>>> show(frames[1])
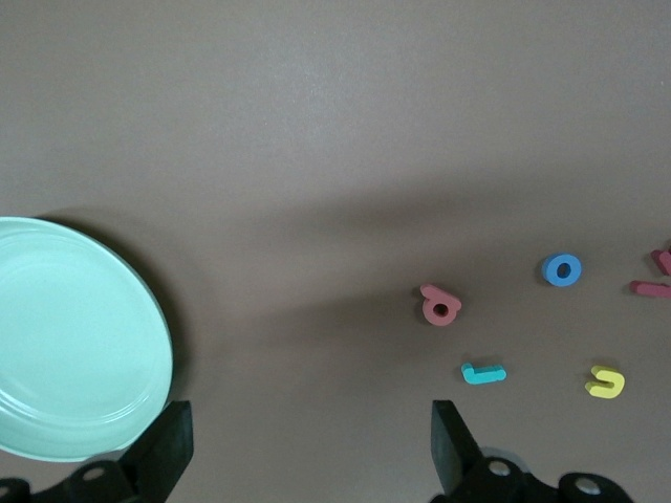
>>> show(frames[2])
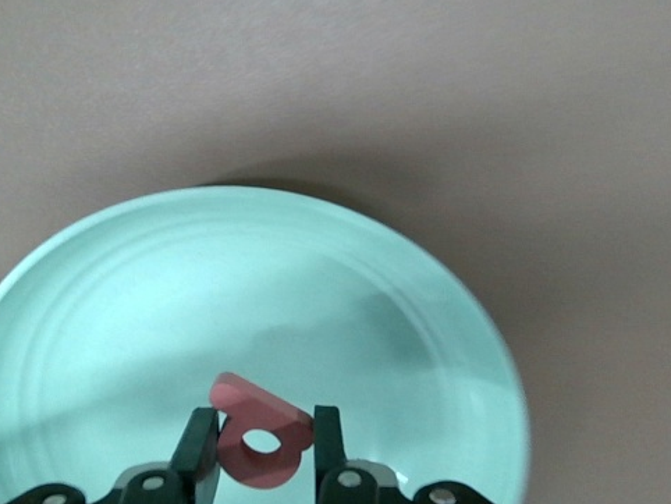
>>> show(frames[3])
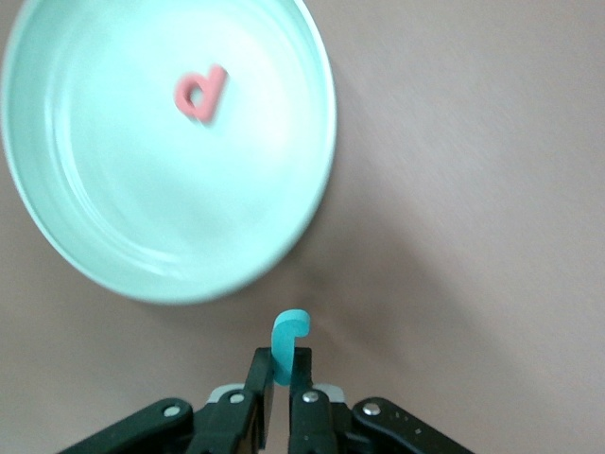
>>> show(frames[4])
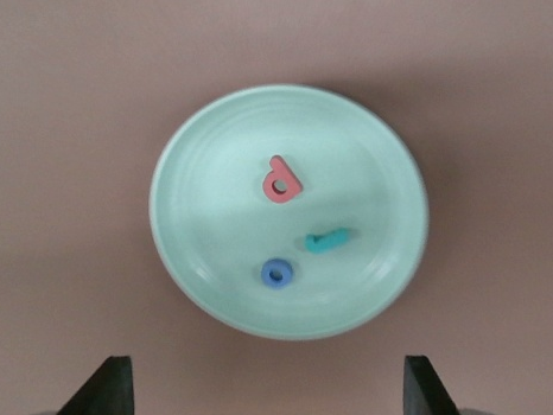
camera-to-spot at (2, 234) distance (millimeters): 396
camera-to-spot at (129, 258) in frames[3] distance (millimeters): 219
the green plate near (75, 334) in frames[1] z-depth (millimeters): 315
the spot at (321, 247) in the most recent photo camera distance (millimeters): 355
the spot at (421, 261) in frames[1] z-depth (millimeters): 297
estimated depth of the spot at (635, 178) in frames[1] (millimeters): 278
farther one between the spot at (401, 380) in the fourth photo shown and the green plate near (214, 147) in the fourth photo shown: spot at (401, 380) in the fourth photo shown
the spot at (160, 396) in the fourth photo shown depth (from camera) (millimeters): 444
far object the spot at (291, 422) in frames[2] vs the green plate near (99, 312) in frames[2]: green plate near (99, 312) in frames[2]
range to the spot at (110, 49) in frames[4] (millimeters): 329
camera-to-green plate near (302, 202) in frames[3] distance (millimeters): 185
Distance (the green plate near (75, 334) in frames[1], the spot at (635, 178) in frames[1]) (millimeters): 429
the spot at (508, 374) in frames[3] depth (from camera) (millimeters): 200
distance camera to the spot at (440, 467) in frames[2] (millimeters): 210
